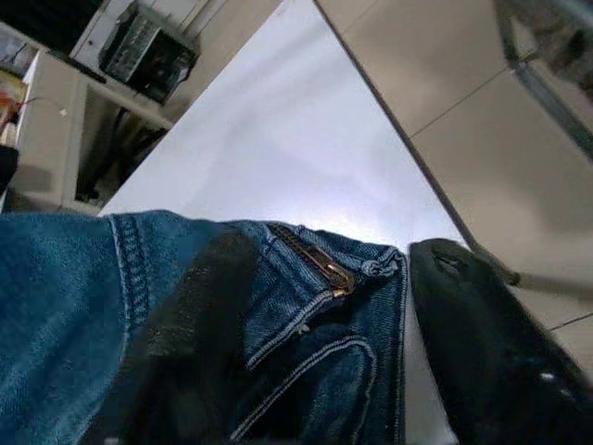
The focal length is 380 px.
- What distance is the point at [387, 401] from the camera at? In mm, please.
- 95 millimeters
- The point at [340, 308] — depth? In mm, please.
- 105 millimeters
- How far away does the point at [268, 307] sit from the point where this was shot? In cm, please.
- 10.5 centimeters
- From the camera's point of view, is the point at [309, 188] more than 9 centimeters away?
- yes
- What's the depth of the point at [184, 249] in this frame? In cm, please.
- 12.9 centimeters
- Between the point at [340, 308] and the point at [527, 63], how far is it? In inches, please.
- 37.6 inches
